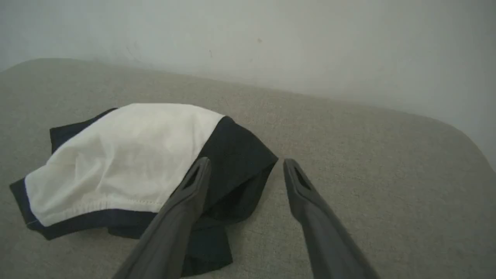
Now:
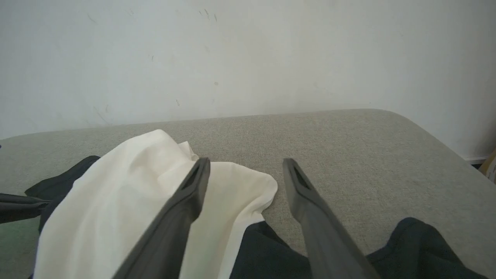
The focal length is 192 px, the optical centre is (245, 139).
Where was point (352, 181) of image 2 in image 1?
[388, 231]
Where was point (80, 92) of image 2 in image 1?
[108, 21]
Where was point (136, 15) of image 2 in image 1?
out of view
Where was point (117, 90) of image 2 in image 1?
[146, 26]
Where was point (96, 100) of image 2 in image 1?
[124, 33]
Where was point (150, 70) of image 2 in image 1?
[185, 9]
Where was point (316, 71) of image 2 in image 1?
[387, 54]
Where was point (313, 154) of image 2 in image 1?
[352, 177]
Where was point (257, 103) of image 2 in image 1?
[300, 75]
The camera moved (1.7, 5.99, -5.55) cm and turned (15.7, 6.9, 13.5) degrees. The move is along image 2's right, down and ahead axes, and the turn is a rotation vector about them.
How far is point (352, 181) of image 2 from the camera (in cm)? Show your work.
Match in image 1: (388, 231)
Lens distortion: small
Without the rotation = (388, 231) rotated by (-15.7, -6.9, -13.5) degrees = (398, 255)
Disparity in y = 255 − 181 = 74 px
Pixels from centre = 255 − 139 = 116 px
Depth = (focal length × move down − pixels from centre × move ahead) ÷ disparity = (192 × 5.99 − 116 × (-5.55)) ÷ 74 = (1150.08 − (-643.8)) ÷ 74 = 1793.88 ÷ 74 = 24.2 cm
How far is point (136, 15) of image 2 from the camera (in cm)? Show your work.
Match in image 1: out of view, so can't triangulate
Depth ≈ 43.2 cm
